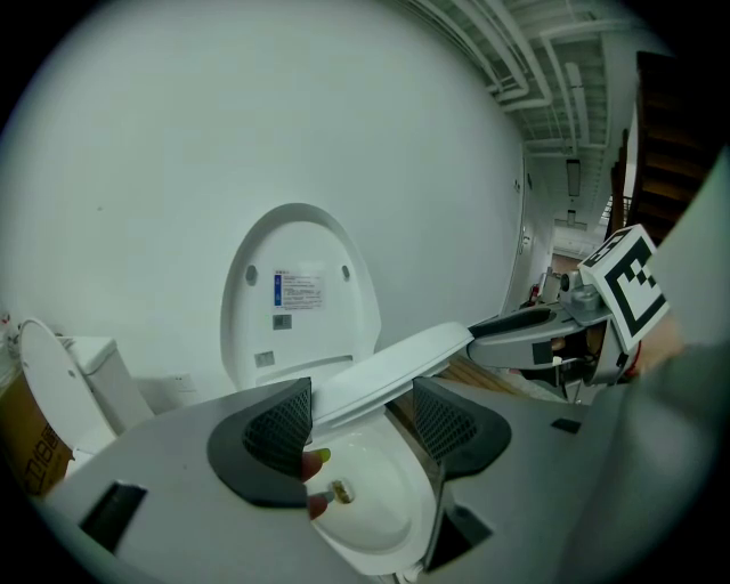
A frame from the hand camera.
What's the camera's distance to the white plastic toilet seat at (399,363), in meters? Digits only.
0.10
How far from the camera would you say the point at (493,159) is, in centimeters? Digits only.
93
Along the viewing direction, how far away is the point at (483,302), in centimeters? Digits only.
129
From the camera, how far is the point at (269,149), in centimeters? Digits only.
38
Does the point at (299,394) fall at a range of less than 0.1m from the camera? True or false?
True.
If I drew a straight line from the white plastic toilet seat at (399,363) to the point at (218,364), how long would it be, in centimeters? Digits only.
66
